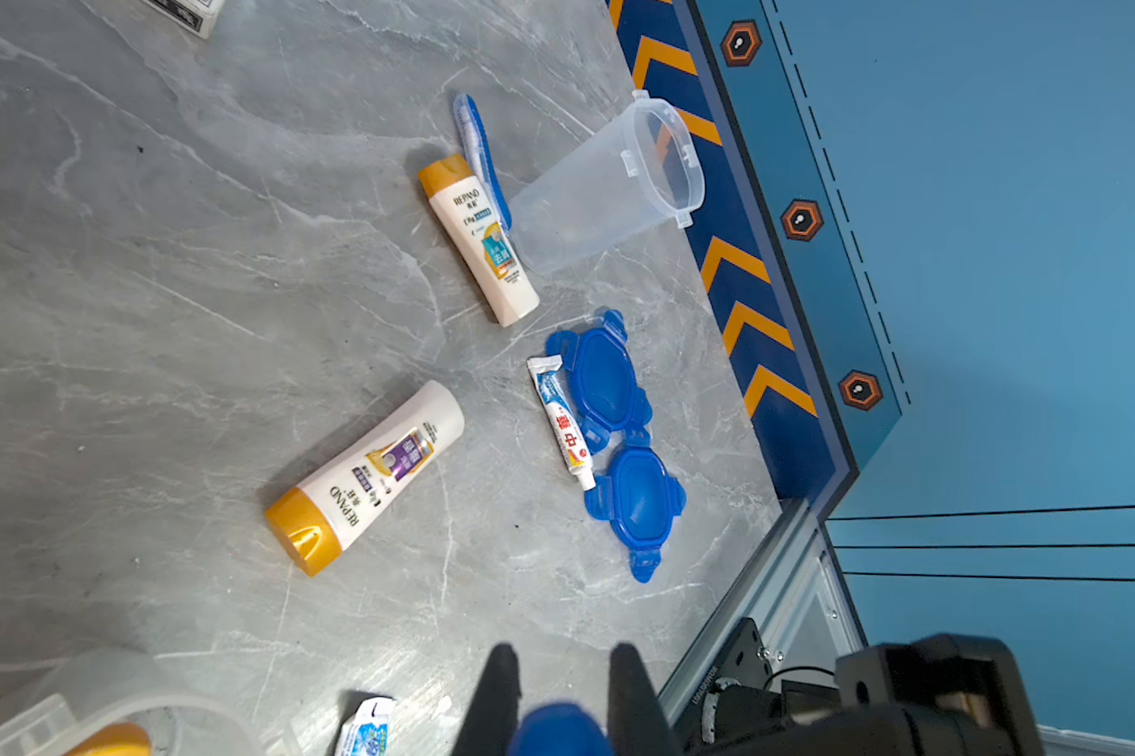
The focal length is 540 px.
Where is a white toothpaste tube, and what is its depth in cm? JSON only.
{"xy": [543, 365], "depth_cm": 43.0}
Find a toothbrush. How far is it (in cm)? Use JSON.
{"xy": [472, 133], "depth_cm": 42.1}
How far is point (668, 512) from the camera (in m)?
0.494
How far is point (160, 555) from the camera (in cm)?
24.9
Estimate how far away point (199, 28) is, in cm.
30.4
